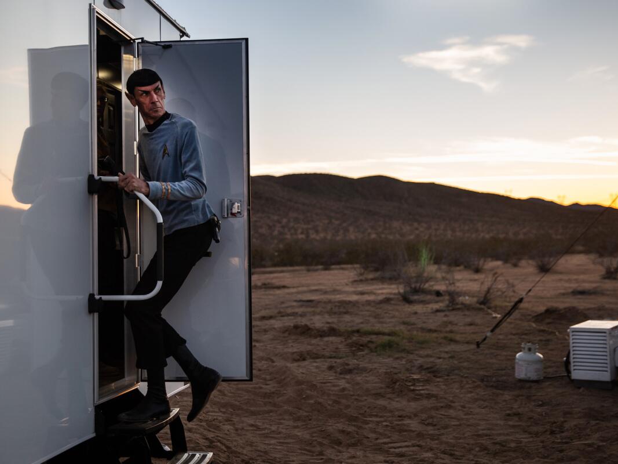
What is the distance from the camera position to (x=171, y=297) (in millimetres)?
3718

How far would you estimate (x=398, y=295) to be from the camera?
16.1 m

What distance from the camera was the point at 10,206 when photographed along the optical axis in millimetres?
2622

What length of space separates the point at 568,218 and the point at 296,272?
186 ft

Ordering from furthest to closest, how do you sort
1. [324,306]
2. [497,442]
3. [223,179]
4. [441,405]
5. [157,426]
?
[324,306]
[441,405]
[497,442]
[223,179]
[157,426]

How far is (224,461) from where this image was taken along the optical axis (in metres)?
4.91

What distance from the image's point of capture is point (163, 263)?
3474mm

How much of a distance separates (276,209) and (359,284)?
42953 millimetres

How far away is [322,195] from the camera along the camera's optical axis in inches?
3031

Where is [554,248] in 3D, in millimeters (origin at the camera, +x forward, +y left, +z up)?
(30543, -11067, -745)

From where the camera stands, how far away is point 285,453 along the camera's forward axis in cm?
526

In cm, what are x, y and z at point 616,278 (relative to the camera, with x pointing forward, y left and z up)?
(1938, -880, -132)

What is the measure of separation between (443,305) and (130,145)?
1105 cm

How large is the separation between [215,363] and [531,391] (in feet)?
13.7

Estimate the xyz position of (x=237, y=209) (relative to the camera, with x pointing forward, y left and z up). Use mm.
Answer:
(4078, 430, 137)

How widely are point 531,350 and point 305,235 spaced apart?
45.4 meters

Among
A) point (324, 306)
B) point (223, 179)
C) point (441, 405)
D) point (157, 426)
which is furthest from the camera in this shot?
point (324, 306)

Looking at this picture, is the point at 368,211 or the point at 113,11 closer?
the point at 113,11

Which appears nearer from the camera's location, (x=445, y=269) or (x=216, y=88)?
(x=216, y=88)

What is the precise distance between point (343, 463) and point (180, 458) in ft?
4.52

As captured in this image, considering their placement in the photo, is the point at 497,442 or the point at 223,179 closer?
the point at 223,179

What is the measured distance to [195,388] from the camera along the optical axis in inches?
153

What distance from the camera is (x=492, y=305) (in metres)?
14.3
